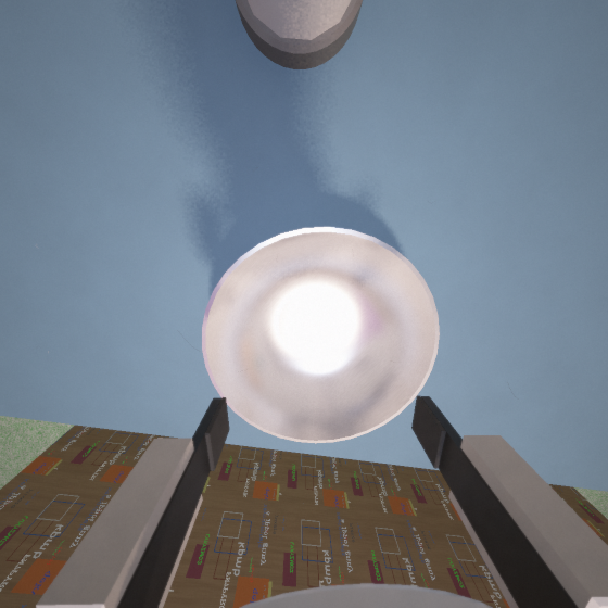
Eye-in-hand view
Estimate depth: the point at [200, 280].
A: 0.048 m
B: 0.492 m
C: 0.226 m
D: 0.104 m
C
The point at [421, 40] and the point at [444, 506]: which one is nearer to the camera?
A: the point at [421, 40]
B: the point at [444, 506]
A
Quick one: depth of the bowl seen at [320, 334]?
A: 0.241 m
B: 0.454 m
A
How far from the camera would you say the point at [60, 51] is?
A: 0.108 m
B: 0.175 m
B
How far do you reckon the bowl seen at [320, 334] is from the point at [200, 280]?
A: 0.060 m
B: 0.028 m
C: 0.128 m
C
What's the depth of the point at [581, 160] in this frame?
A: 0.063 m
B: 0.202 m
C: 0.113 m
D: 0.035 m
B
